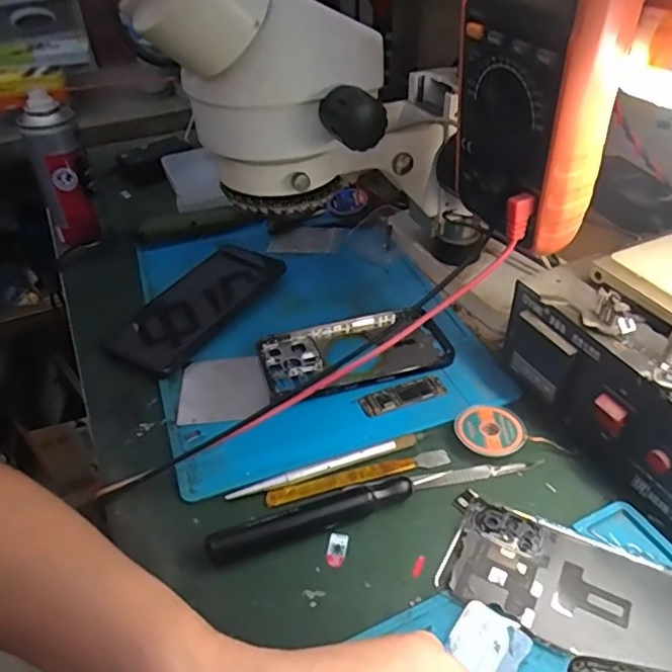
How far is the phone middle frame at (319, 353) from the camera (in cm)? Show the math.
Edges: (264, 373), (444, 334)
True size parallel to the image plane: about 14.5 cm
Size in pixels = sqrt((444 - 264)^2 + (373 - 334)^2) = 184 px
Focal length: about 570 px
Distance = focal length * true size / size in pixels = 570 * 14.5 / 184 = 44.9 cm
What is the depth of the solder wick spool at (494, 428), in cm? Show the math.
Edges: (454, 431), (527, 431)
True size parallel to the image plane: about 4.9 cm
Size in pixels = 527 - 454 = 73 px
Distance = focal length * true size / size in pixels = 570 * 4.9 / 73 = 38.3 cm
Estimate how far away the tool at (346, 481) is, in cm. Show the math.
Edges: (264, 500), (447, 454)
True size parallel to the image plane: about 12.0 cm
Size in pixels = sqrt((447 - 264)^2 + (500 - 454)^2) = 189 px
Distance = focal length * true size / size in pixels = 570 * 12.0 / 189 = 36.2 cm
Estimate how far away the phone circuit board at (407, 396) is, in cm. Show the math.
Edges: (361, 408), (442, 382)
True size parallel to the image plane: about 6.2 cm
Size in pixels = sqrt((442 - 361)^2 + (408 - 382)^2) = 85 px
Distance = focal length * true size / size in pixels = 570 * 6.2 / 85 = 41.6 cm
